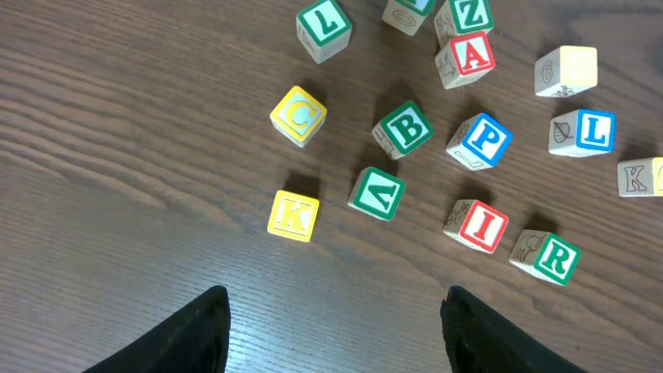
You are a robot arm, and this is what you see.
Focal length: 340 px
In the approach direction, what's the distance between the fingertips and the yellow cube located at (297, 115) (cm)? No need to be exact. Leave out the unit.
16
In the approach direction, what's the distance between the fingertips and the red-faced cube located at (474, 224) (cm)? No need to be exact. Leave out the unit.
13
In the approach direction, what's the distance between the fingertips and the green-faced cube located at (378, 190) (cm)? No need to be exact. Leave out the unit.
14
Where does the yellow cube located at (297, 115) sit, left or right, with respect to the gripper?
left
To grab the green-faced cube located at (378, 190), do I steer left or right?
right
Lateral offset, tool tip to the red-faced cube located at (474, 224) (cm)? No need to be exact.
10 to the right
